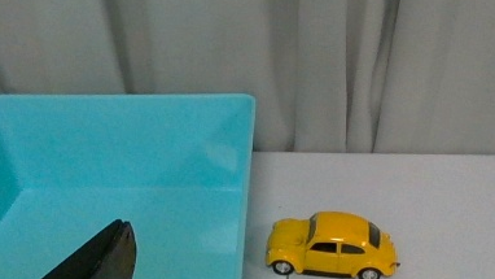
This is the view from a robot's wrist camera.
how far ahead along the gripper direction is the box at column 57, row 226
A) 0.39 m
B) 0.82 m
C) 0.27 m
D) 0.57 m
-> C
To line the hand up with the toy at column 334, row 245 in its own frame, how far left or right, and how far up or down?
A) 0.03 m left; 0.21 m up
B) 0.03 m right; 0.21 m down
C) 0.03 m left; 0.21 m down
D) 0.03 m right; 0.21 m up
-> B
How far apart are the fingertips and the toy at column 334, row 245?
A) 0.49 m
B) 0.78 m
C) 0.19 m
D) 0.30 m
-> D
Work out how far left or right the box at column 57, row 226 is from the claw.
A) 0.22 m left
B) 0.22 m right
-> A
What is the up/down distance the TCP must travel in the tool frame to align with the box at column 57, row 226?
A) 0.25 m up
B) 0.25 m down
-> B
